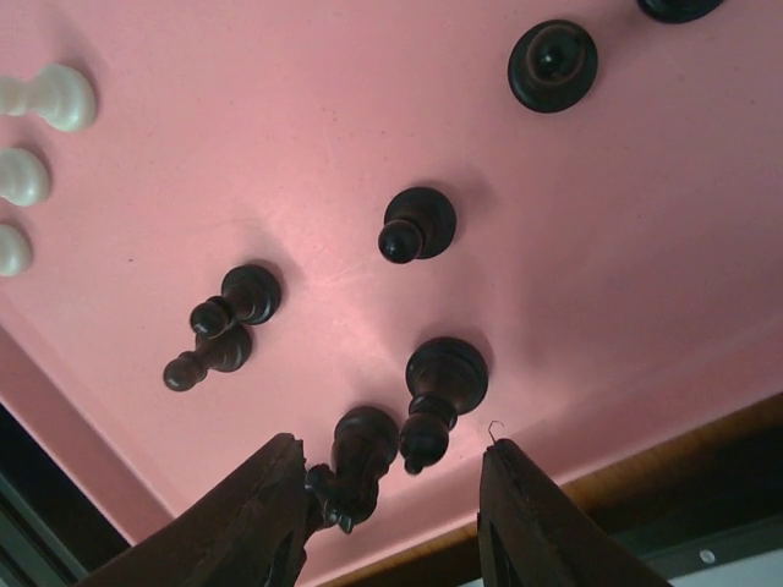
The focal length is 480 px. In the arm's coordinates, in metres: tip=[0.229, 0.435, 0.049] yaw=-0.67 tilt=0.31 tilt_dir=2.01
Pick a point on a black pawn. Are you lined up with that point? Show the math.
Black pawn: at (447, 373)
Spot straight below the gripper: (397, 462)
Gap right in the image ~ 0.006 m
Gap up in the image ~ 0.011 m
Image right, in the arm's axes = (cos(yaw), sin(yaw)) = (cos(-0.67), sin(-0.67)) = (0.784, -0.621)
Image up, in the arm's axes = (-sin(yaw), cos(yaw)) = (0.621, 0.784)
Move = gap right * image right + gap up * image up = 0.006 * (0.784, -0.621) + 0.011 * (0.621, 0.784) = (0.012, 0.005) m
New position = tip + move = (0.229, 0.435) + (0.012, 0.005) = (0.241, 0.440) m
Distance to move = sqrt(0.012**2 + 0.005**2) = 0.013 m
Lined up (within 0.02 m)? 0.013 < 0.02, so yes
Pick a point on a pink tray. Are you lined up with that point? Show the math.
Pink tray: at (609, 272)
Spot straight below the gripper: (397, 462)
Gap right in the image ~ 0.037 m
Gap up in the image ~ 0.035 m
Image right, in the arm's axes = (cos(yaw), sin(yaw)) = (cos(-0.67), sin(-0.67)) = (0.784, -0.621)
Image up, in the arm's axes = (-sin(yaw), cos(yaw)) = (0.621, 0.784)
Move = gap right * image right + gap up * image up = 0.037 * (0.784, -0.621) + 0.035 * (0.621, 0.784) = (0.051, 0.004) m
New position = tip + move = (0.229, 0.435) + (0.051, 0.004) = (0.280, 0.439) m
Distance to move = sqrt(0.051**2 + 0.004**2) = 0.051 m
Lined up (within 0.02 m)? 0.051 >= 0.02, so no
